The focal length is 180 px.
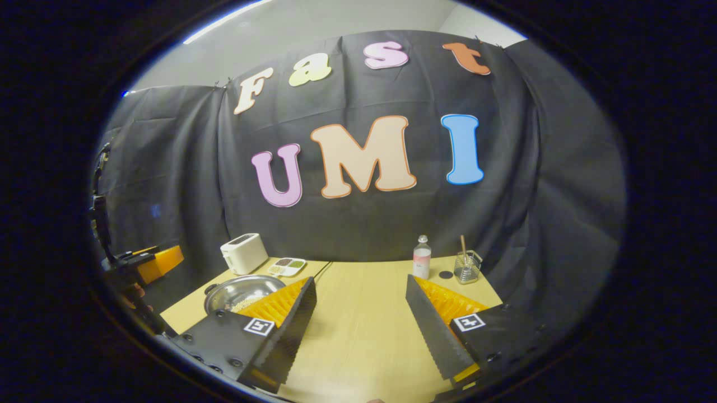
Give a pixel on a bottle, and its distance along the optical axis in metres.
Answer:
(422, 257), 0.540 metres

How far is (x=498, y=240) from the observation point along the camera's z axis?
2.074 ft

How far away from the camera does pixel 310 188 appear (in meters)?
0.706

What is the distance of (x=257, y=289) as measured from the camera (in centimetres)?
46.5

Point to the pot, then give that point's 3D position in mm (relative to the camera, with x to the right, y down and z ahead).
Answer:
(242, 292), at (-388, 325, 442)

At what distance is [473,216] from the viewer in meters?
0.627

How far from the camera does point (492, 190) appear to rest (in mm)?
581

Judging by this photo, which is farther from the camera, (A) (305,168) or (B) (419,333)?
(A) (305,168)

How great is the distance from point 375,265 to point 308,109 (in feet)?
2.595

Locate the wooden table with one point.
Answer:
(364, 314)

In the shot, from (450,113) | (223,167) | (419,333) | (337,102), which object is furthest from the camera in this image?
(223,167)

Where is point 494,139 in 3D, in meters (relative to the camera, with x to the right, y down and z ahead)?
(0.542, -0.305, 0.522)

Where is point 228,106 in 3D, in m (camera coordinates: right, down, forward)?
(-0.725, -0.636, 0.653)

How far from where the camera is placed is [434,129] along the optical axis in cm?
56.6

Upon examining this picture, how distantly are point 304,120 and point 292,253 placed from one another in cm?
69.5

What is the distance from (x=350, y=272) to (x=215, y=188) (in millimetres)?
882

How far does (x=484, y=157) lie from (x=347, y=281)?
2.510 ft

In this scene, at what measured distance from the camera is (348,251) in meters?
0.763

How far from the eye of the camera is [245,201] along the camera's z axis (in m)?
0.786

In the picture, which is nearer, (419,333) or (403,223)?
(419,333)

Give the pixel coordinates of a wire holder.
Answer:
(468, 267)
